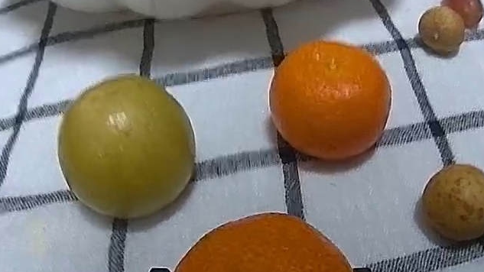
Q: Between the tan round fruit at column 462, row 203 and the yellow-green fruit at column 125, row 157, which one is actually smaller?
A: the tan round fruit
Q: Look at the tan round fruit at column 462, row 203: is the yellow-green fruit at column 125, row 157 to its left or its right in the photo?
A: left
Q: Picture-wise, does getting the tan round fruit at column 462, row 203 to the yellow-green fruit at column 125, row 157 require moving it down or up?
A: up
